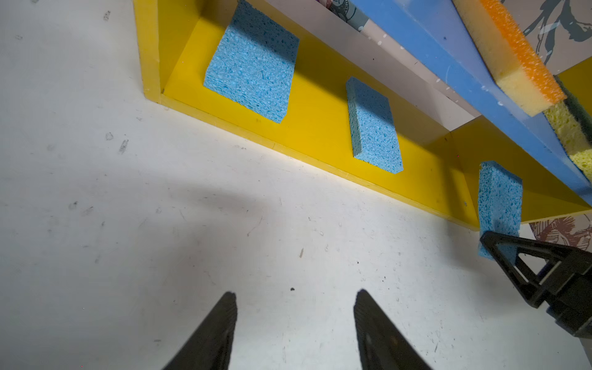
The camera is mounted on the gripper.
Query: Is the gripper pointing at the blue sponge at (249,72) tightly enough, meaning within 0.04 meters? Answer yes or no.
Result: No
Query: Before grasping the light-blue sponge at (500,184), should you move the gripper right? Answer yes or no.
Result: Yes
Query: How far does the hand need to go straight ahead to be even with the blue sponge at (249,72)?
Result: Roughly 6.1 inches
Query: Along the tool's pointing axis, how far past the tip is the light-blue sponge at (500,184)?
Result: Roughly 7.2 inches
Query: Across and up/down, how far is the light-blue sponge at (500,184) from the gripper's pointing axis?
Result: 10.8 inches to the right, 1.6 inches down
